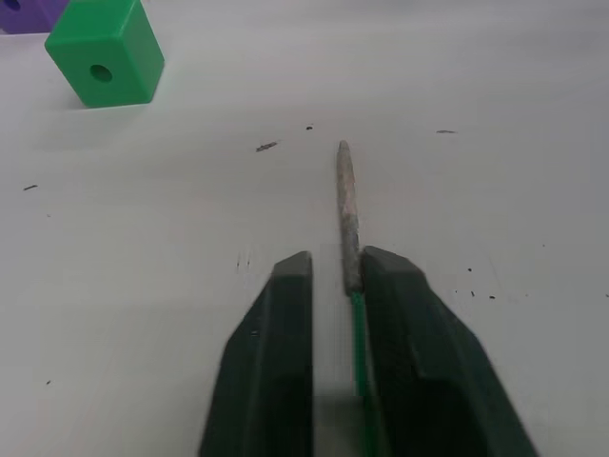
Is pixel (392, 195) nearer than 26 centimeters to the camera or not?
yes
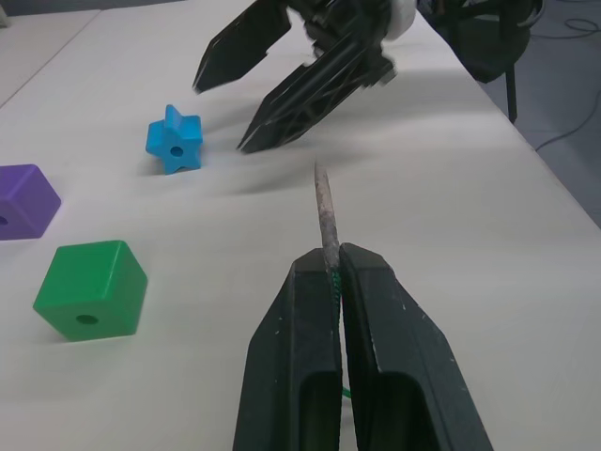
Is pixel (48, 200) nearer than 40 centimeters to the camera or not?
yes
